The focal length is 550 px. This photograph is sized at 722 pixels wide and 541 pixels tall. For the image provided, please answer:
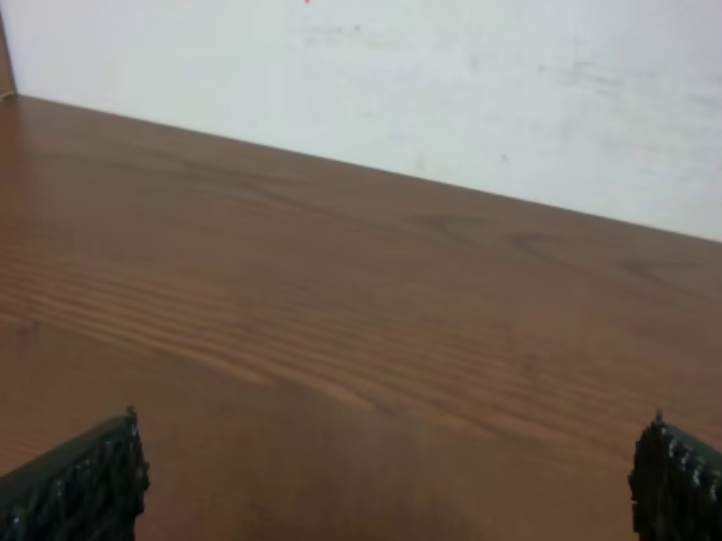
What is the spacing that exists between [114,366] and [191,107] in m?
0.398

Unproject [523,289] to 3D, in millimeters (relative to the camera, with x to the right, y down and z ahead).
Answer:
(136, 16, 452)

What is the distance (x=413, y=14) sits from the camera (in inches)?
21.06

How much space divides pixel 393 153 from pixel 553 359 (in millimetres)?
319

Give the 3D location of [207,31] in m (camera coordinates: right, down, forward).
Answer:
(-0.164, -0.258, 0.595)

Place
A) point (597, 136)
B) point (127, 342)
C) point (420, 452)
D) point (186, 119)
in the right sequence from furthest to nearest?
1. point (186, 119)
2. point (597, 136)
3. point (127, 342)
4. point (420, 452)

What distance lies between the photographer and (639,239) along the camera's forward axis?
56.0 centimetres

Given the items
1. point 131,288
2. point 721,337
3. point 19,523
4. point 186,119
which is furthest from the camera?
point 186,119

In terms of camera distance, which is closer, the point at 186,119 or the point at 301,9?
the point at 301,9

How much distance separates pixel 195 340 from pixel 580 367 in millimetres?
261

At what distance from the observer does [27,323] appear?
355mm

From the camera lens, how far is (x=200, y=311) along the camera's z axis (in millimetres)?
383

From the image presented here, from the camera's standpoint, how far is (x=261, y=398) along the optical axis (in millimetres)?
324

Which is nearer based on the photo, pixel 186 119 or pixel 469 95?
pixel 469 95

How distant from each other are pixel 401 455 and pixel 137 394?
5.95 inches

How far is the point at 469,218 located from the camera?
0.550 metres

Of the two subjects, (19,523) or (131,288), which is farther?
(131,288)

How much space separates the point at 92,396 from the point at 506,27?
469 mm

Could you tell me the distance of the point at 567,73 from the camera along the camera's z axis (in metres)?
0.527

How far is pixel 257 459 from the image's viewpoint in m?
0.289

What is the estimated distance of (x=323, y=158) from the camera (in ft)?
2.084

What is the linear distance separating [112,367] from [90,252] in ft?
0.433

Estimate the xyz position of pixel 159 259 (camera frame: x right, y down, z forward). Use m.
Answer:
(-0.152, -0.009, 0.429)
